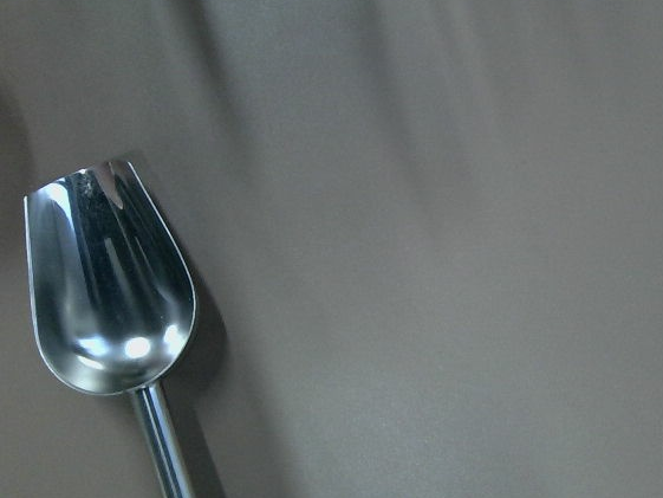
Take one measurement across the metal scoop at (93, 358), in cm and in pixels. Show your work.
Real size ≈ 7.8 cm
Opposite edges: (45, 362), (180, 351)
Apparent size = √((180 - 45)² + (362 - 351)²) = 135 px
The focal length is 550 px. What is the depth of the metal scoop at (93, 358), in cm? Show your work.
Distance from the camera = focal length × real size / apparent size = 550 × 7.8 / 135 = 31.8 cm
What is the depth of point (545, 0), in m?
0.362
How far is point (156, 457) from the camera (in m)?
0.316
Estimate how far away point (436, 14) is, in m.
0.360
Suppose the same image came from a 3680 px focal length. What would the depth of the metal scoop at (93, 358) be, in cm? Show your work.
Distance from the camera = focal length × real size / apparent size = 3680 × 7.8 / 135 = 212.6 cm
